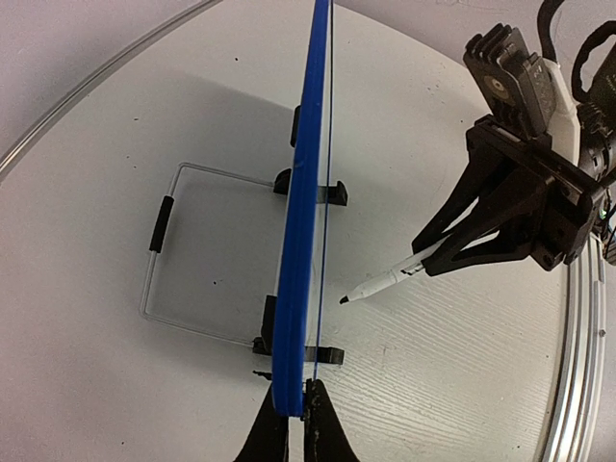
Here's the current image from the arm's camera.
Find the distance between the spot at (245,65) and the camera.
42.7cm.
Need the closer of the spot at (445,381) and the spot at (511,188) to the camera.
The spot at (511,188).
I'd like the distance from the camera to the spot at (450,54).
56.7cm.
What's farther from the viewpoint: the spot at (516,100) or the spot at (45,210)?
The spot at (45,210).
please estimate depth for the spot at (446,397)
26.3cm.
